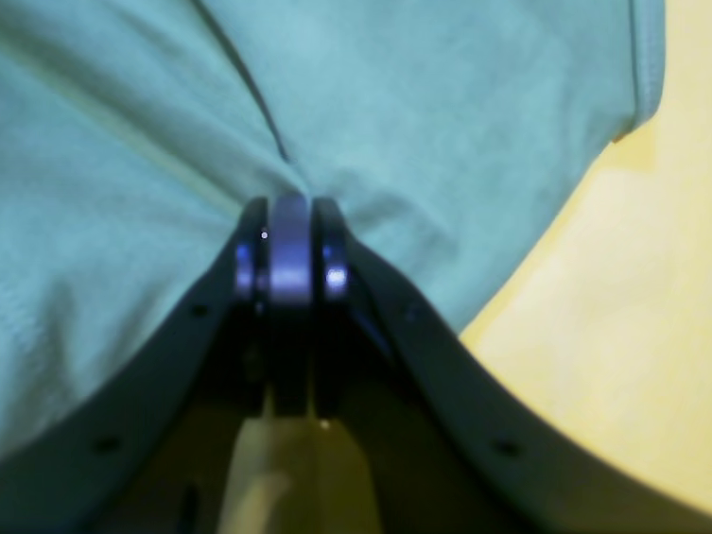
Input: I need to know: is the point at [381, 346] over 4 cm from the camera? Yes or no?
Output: Yes.
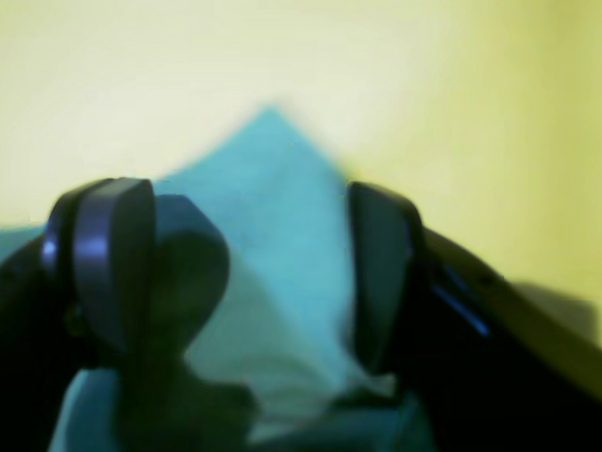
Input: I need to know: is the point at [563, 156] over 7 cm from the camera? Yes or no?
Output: Yes.
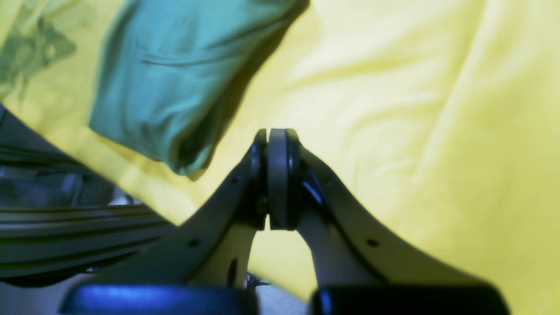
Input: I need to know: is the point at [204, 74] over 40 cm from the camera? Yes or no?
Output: No.
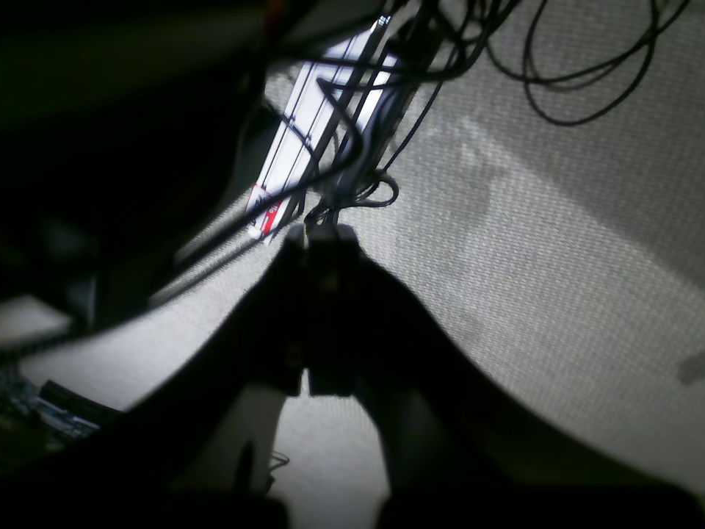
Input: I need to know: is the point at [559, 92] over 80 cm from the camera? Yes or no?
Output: No.
